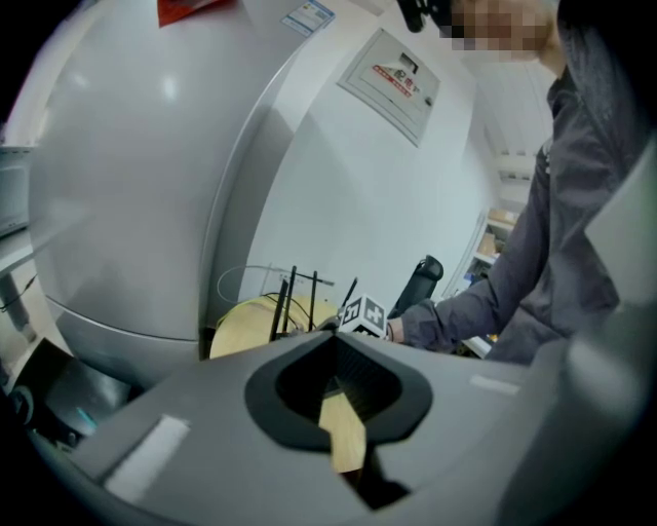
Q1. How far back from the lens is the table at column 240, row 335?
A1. about 342 millimeters

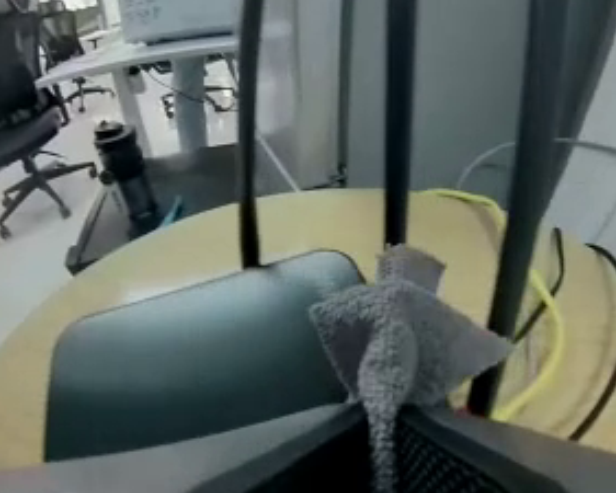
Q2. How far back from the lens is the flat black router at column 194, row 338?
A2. about 160 millimeters

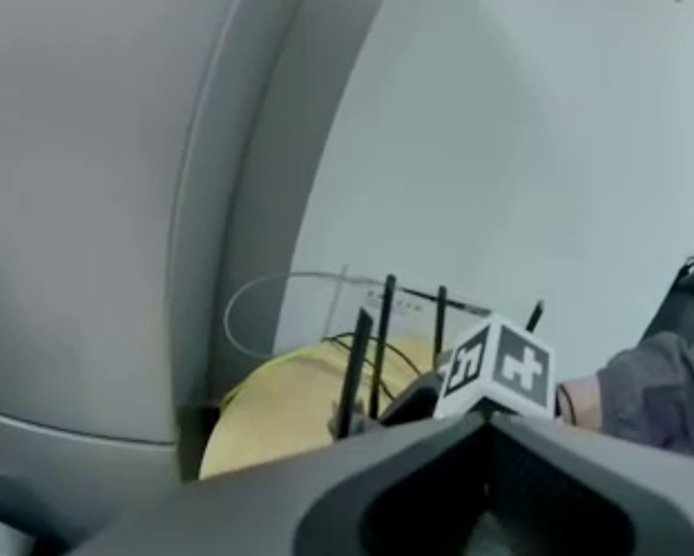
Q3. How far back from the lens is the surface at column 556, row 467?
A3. about 63 millimeters

